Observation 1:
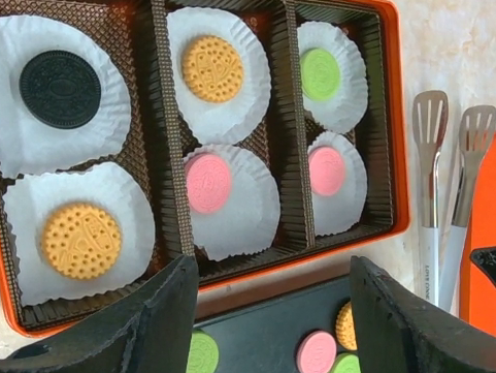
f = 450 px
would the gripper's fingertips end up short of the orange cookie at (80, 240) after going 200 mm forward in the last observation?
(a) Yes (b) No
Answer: b
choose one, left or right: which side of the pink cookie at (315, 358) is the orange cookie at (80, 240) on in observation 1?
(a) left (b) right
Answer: a
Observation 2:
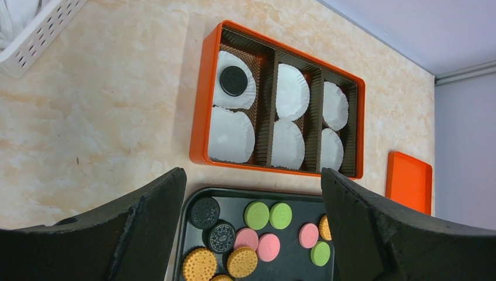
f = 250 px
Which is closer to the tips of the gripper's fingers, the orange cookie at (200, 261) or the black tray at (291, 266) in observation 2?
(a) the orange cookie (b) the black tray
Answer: a
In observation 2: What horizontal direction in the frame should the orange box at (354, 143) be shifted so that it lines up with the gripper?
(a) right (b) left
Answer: b
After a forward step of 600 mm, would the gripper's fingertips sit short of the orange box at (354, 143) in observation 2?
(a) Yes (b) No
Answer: b
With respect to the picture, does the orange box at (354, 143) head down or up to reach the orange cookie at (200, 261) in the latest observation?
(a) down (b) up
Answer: a
